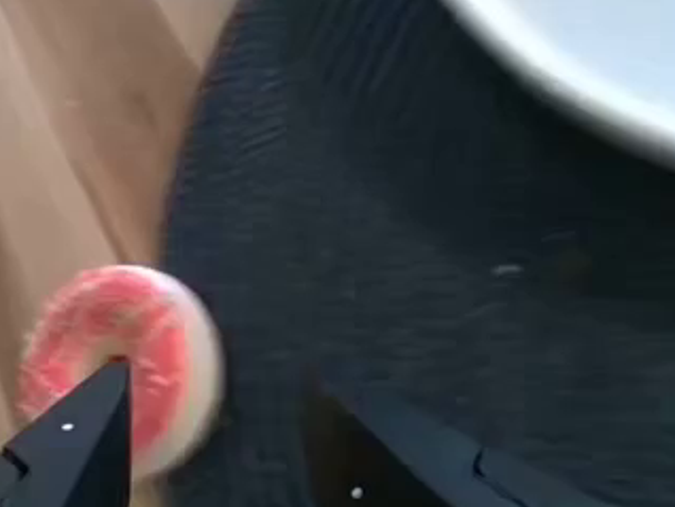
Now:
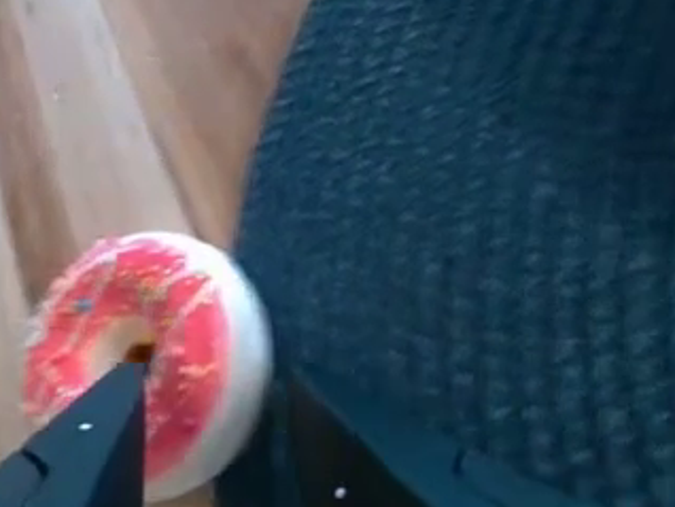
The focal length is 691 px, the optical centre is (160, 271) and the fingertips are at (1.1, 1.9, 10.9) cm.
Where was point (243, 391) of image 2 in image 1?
[201, 395]
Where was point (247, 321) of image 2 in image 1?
[203, 339]
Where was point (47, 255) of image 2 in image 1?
out of view
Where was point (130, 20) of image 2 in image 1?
[49, 70]
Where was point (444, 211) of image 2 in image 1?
[313, 242]
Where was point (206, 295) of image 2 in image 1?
[171, 318]
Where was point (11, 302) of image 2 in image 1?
out of view
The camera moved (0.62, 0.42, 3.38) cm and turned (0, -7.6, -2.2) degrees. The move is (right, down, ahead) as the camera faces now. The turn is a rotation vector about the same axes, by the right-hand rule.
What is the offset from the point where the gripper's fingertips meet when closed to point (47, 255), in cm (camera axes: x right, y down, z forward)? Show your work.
Same point in image 1: out of view, so can't triangulate
Depth ≈ 16.4 cm
Right of the camera = (x - centre x) · depth / focal length = (47 - 160) · 16.4 / 691 = -2.7 cm
Down from the camera = (y - centre y) · depth / focal length = (255 - 271) · 16.4 / 691 = -0.4 cm
From the fingertips = (right, down, depth) - fingertips = (-2.7, -0.4, 16.4) - (1.1, 1.9, 10.9) = (-3.8, -2.3, 5.5) cm
If I closed now, would that point be between the fingertips? no
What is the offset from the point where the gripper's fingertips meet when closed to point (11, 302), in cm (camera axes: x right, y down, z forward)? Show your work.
Same point in image 1: out of view, so can't triangulate
Depth ≈ 16.4 cm
Right of the camera = (x - centre x) · depth / focal length = (11 - 160) · 16.4 / 691 = -3.5 cm
Down from the camera = (y - centre y) · depth / focal length = (302 - 271) · 16.4 / 691 = 0.7 cm
From the fingertips = (right, down, depth) - fingertips = (-3.5, 0.7, 16.4) - (1.1, 1.9, 10.9) = (-4.6, -1.2, 5.5) cm
If I closed now, would that point be between the fingertips? no
